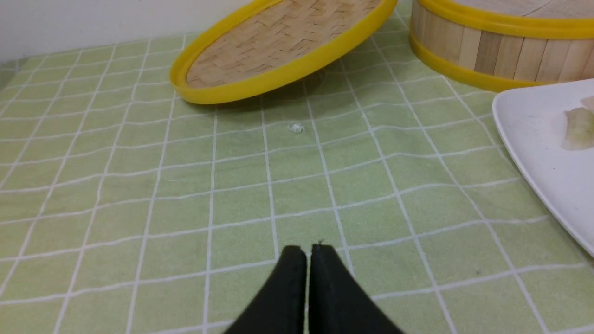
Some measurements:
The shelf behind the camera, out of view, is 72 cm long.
[request] Depth difference? the basket at <487, 51> vs. the plate at <533, 153>. Reply in plain English.
[reply] The depth offset of the basket at <487, 51> relative to the plate at <533, 153> is 0.061m.
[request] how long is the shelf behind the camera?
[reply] It's 72 cm long.
[request] Report the depth value at the surface at <490, 260>. Reply in plain English.
[reply] The surface at <490, 260> lies at roughly 0.269m from the camera.
[request] Which one is more in the foreground, the surface at <360, 194> or the small white crumb at <295, 128>? Reply in plain English.
[reply] Of the surface at <360, 194> and the small white crumb at <295, 128>, the camera is closer to the surface at <360, 194>.
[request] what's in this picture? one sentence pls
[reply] A green and white checked tablecloth with a woven lid, a round wooden or woven container and a white plate on it, seen from above a dark gripper.
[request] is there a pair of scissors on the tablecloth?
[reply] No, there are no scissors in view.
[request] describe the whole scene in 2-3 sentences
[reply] A table is covered with a pale green cloth with a white grid pattern. A yellow-rimmed woven lid leans at the back next to a round steamer-like container, and a white plate holding some pale pieces is partly visible at the right edge. The dark gripper fingers come in from the bottom and aren't holding anything obvious.
